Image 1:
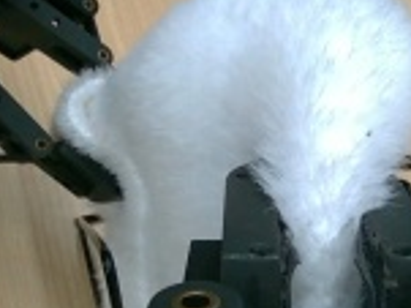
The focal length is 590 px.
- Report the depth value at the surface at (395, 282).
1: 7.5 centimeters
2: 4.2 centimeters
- 1: 7.5 centimeters
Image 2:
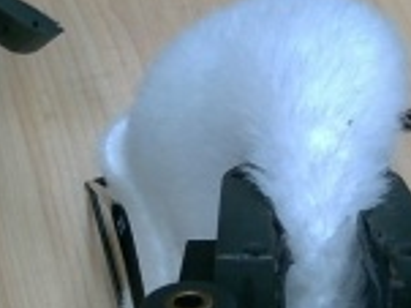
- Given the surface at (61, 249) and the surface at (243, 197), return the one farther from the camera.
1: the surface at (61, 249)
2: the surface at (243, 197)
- 1: the surface at (61, 249)
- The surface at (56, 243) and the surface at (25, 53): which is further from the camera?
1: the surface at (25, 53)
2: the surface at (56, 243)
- 2: the surface at (56, 243)
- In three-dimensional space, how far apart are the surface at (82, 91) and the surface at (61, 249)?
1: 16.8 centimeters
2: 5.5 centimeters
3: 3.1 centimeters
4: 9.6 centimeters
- 4: 9.6 centimeters
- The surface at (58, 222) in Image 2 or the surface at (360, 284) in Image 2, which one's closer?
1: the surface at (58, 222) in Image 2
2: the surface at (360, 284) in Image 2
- 2: the surface at (360, 284) in Image 2
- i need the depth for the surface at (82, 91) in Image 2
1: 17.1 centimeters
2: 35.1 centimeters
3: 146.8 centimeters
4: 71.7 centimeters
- 2: 35.1 centimeters
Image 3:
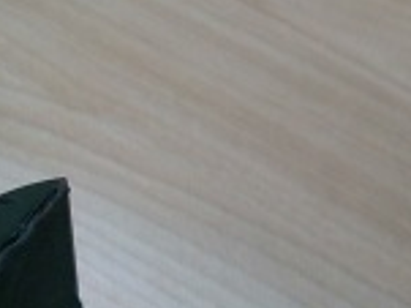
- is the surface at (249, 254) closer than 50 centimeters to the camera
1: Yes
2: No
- 1: Yes
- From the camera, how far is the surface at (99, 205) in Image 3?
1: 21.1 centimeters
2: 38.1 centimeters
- 1: 21.1 centimeters
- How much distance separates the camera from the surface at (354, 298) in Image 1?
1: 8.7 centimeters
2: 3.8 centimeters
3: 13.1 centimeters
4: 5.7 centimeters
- 1: 8.7 centimeters
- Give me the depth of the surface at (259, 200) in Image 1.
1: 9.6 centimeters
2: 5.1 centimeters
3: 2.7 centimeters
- 1: 9.6 centimeters
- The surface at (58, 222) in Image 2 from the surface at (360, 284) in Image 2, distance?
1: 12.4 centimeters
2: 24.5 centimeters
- 2: 24.5 centimeters
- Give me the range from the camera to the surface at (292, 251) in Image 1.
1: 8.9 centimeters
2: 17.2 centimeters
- 1: 8.9 centimeters
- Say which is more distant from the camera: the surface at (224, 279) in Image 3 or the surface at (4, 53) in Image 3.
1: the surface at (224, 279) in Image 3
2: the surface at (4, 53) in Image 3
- 2: the surface at (4, 53) in Image 3
